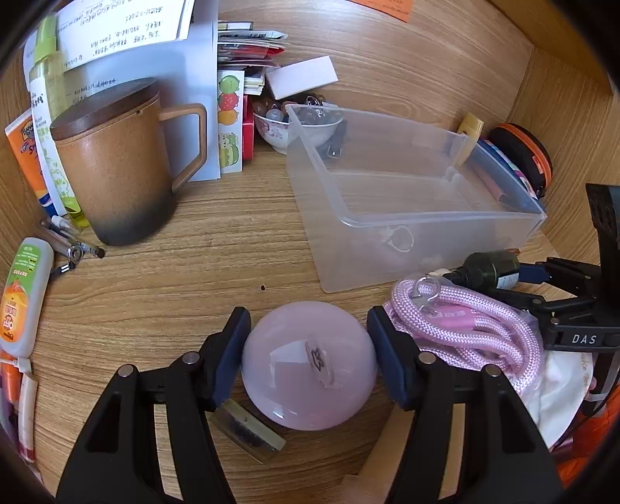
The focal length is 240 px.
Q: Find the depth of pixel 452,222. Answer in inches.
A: 4.7 inches.
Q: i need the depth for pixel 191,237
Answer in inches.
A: 6.8 inches.
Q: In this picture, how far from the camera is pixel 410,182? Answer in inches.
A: 10.8 inches.
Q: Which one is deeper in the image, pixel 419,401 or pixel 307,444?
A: Pixel 307,444.
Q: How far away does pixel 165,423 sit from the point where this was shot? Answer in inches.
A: 3.4 inches.
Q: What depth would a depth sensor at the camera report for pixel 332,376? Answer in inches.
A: 3.2 inches.
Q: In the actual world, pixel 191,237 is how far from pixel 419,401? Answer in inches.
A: 7.1 inches.
